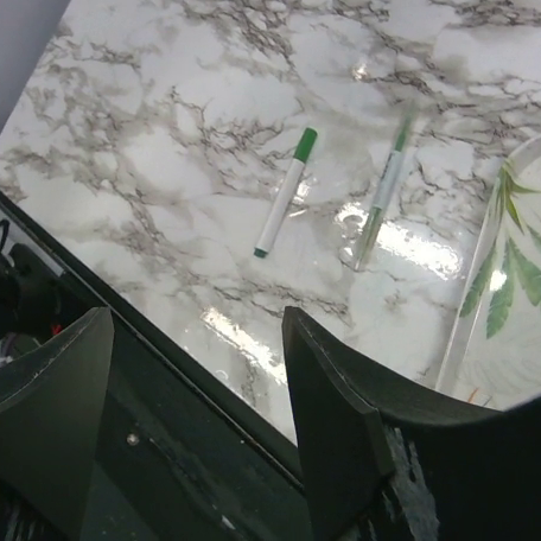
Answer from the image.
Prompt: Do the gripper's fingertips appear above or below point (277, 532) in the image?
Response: above

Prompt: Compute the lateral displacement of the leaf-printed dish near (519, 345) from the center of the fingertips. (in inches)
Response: right by 8.4 inches

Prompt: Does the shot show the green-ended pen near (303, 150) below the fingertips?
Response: no

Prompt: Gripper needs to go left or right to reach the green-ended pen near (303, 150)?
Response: right

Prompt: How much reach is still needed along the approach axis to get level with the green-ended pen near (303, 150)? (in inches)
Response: 10.2 inches

